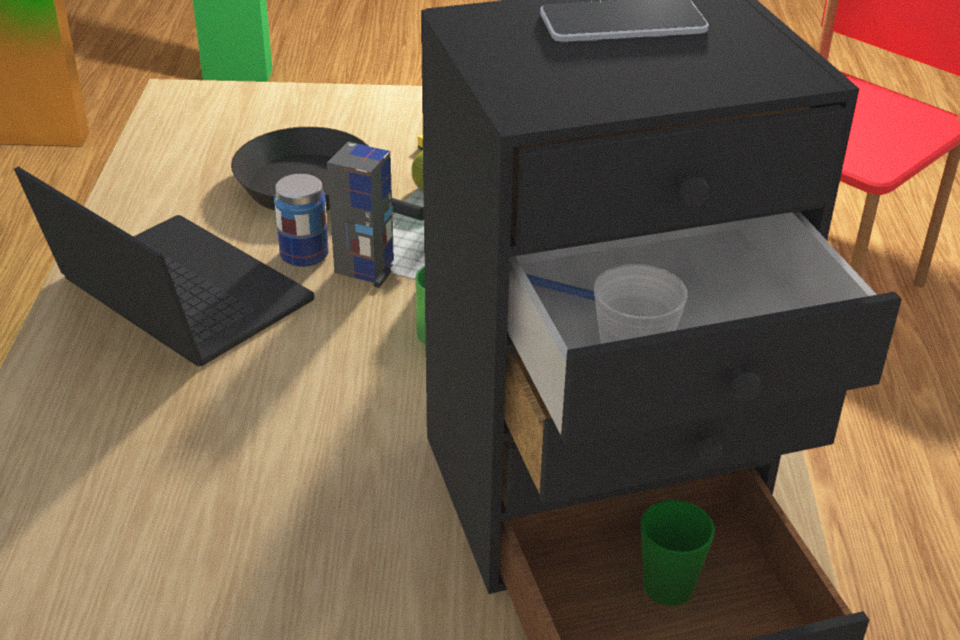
Prompt: Measure the box at (361, 210) to pixel (686, 571), straight line. In meters, please. No need to be exact.
Response: Estimated: 0.8 m.

Prompt: In this image, is pixel (241, 296) over 4 m away from the camera?
Response: No.

Prompt: Let me know the depth of the box at (361, 210). In meters, please. No need to be exact.
Response: 1.9 m from the camera.

Prompt: What distance is there between the jar at (301, 220) and the cup at (678, 534), in meters? No need to be exact.
Response: About 0.8 m apart.

